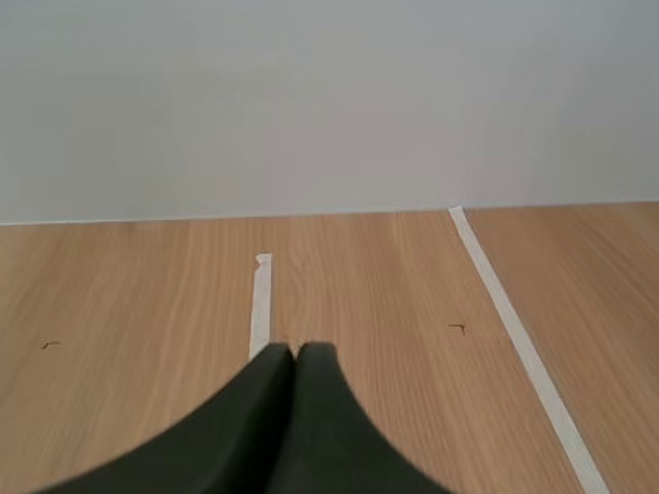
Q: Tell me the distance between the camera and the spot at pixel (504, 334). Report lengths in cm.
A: 38.2
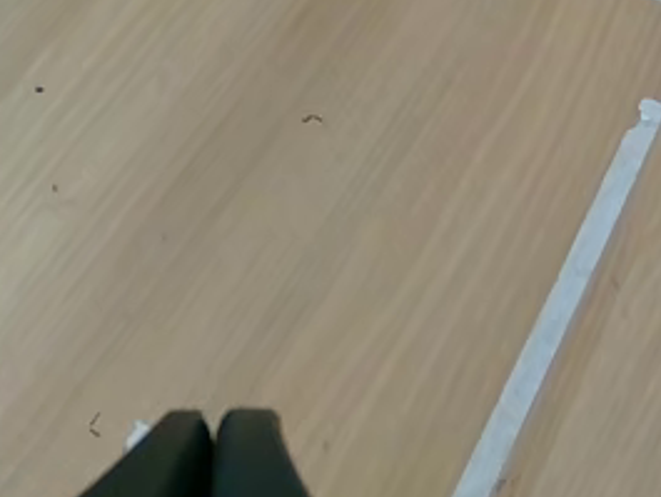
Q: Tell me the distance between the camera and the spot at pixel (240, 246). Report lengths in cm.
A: 39.1
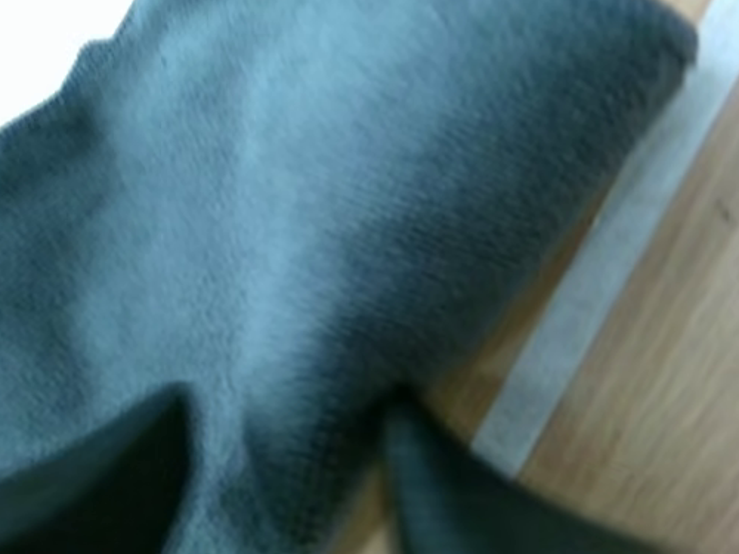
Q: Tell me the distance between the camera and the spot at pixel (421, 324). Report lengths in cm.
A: 9.8
